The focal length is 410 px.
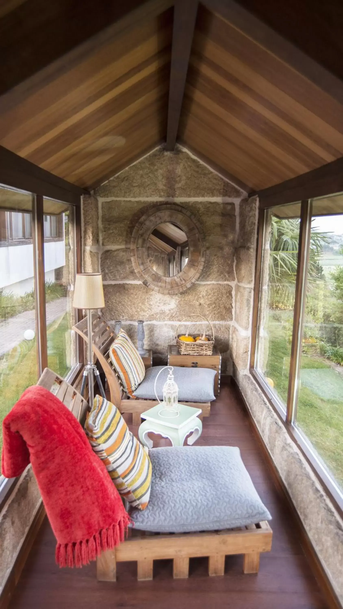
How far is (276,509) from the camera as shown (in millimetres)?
2551

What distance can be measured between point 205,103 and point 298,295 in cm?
141

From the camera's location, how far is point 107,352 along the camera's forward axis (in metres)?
3.92

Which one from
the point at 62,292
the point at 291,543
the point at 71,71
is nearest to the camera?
the point at 71,71

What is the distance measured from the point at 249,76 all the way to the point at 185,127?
70.8 inches

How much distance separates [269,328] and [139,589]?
2362 mm

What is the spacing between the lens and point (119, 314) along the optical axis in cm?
470

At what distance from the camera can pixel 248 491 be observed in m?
2.14

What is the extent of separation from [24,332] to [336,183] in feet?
6.63

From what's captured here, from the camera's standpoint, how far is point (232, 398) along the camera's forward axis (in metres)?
4.31

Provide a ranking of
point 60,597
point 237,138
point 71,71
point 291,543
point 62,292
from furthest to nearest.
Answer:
point 62,292, point 237,138, point 291,543, point 60,597, point 71,71

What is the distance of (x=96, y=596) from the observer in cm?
194

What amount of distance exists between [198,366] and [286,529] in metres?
2.09

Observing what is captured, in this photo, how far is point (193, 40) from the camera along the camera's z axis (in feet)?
6.51

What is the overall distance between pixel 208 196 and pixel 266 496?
3.04 metres

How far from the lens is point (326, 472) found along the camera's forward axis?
226 cm

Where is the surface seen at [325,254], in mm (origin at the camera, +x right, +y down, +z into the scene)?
(909, -297, 2428)

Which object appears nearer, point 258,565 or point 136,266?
point 258,565

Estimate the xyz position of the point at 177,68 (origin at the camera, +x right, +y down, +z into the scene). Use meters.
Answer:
(0.03, -1.23, 2.14)

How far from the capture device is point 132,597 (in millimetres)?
1938

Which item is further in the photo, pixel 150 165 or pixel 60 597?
pixel 150 165

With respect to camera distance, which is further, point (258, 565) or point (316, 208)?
point (316, 208)

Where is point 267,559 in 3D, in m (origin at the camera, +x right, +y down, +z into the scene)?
(0.51, 1.35, 2.17)
